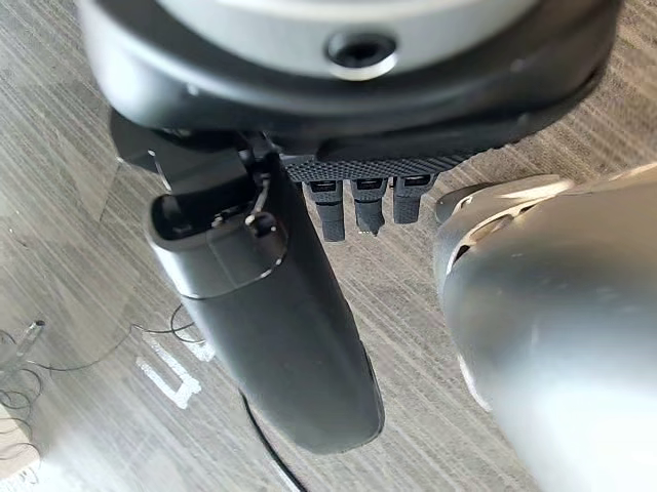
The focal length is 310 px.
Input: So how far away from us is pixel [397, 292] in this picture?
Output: 611 millimeters
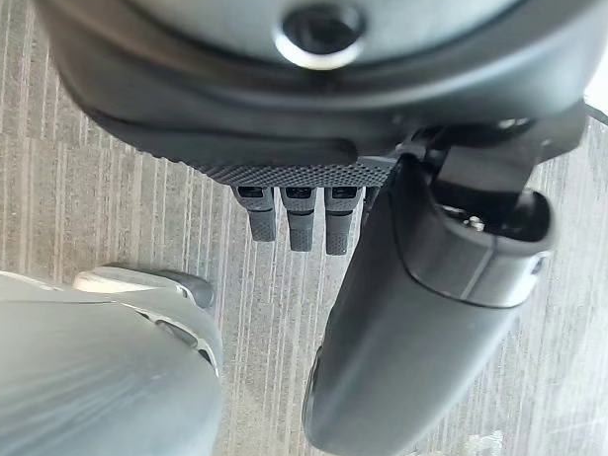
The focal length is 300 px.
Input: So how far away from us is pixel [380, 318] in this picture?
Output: 62 millimeters
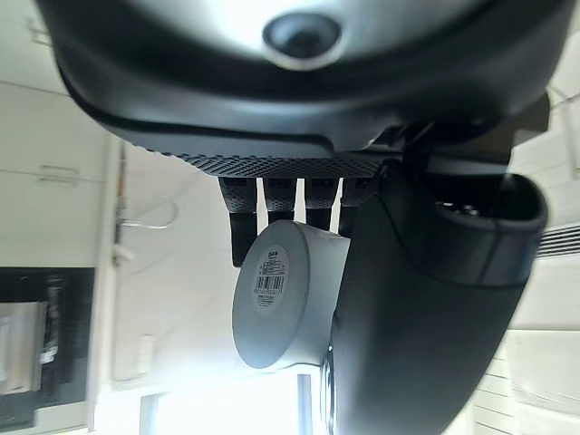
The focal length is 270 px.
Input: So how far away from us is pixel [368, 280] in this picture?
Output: 67 millimeters
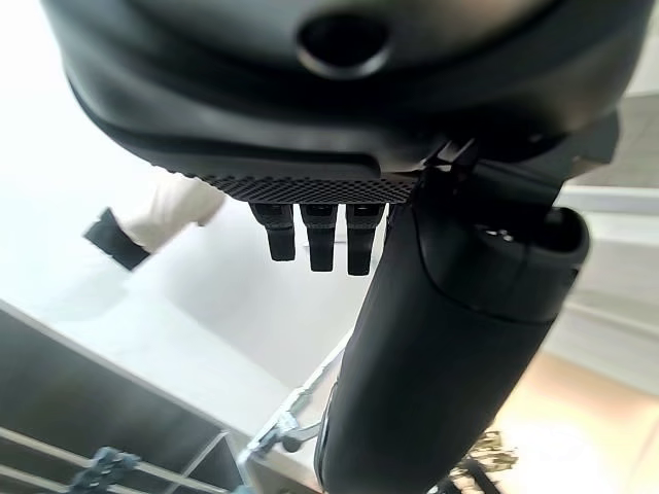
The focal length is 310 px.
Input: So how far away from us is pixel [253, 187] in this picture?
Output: 83 millimeters
